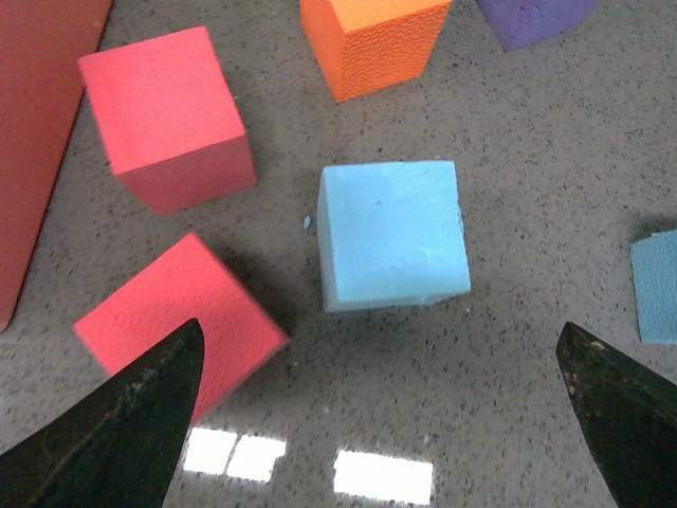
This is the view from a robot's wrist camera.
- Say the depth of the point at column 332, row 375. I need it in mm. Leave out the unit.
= 221
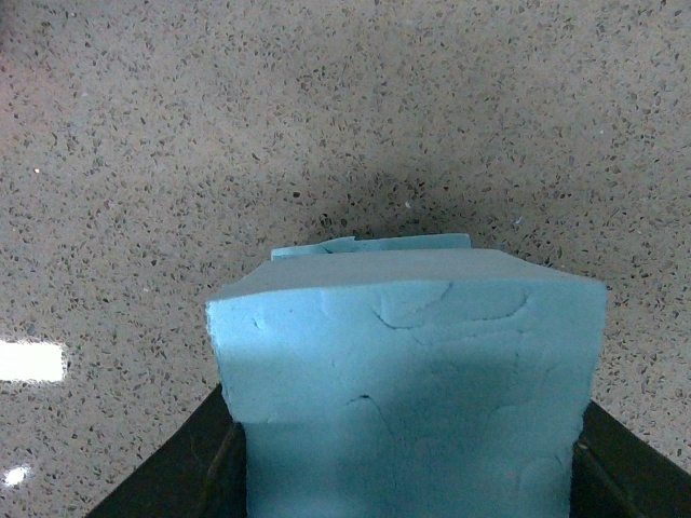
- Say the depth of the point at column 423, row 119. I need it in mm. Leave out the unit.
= 192
